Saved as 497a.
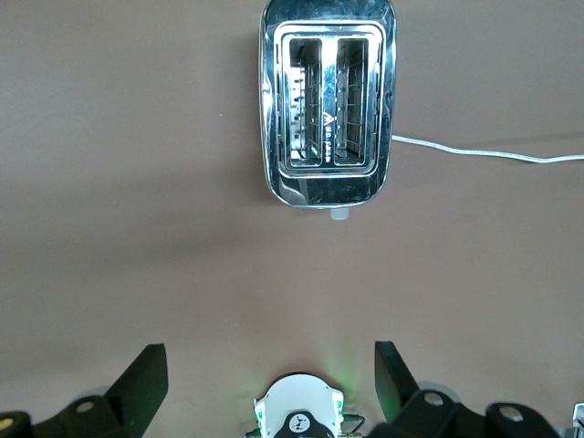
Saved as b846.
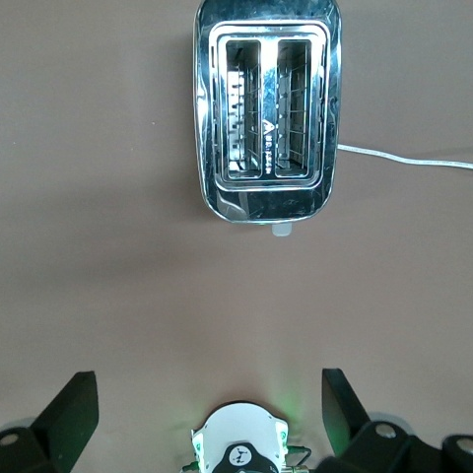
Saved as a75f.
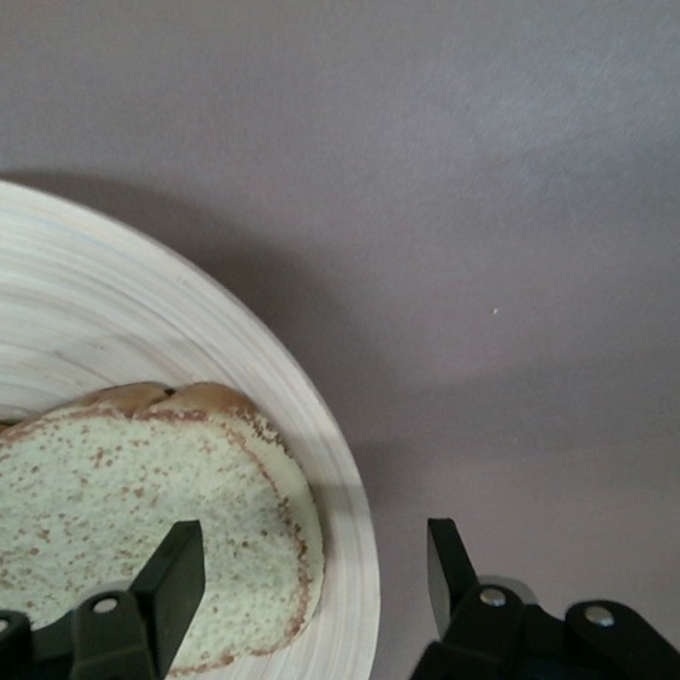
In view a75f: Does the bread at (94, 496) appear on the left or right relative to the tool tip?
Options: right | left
left
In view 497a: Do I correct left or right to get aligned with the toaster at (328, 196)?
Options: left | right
right
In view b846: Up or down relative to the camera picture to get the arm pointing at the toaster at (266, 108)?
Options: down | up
up
